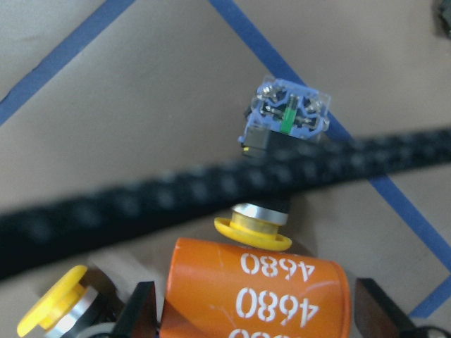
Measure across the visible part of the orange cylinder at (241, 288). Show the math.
Real size: about 7.8 cm
Edges: (167, 288), (348, 288)
Size in the image = 348 - 167 = 181 px
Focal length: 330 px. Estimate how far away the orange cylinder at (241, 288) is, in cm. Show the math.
Distance = focal length * real size / size in the image = 330 * 7.8 / 181 = 14.2 cm
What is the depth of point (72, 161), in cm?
17.4
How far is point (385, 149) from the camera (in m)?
0.18
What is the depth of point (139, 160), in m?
0.18
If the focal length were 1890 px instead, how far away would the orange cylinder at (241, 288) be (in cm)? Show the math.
Distance = focal length * real size / size in the image = 1890 * 7.8 / 181 = 81.4 cm
